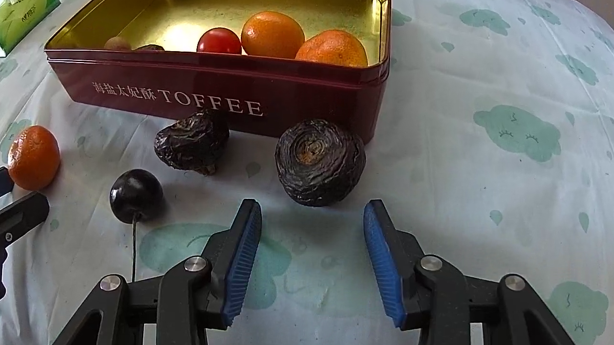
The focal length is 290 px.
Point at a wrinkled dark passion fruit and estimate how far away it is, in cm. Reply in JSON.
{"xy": [319, 158], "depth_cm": 11.8}
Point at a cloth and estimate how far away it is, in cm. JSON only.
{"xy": [527, 147], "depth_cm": 15.0}
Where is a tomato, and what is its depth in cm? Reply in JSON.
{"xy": [216, 40], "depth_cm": 16.5}
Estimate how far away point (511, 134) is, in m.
0.16
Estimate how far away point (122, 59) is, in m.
0.13
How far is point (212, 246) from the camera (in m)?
0.09
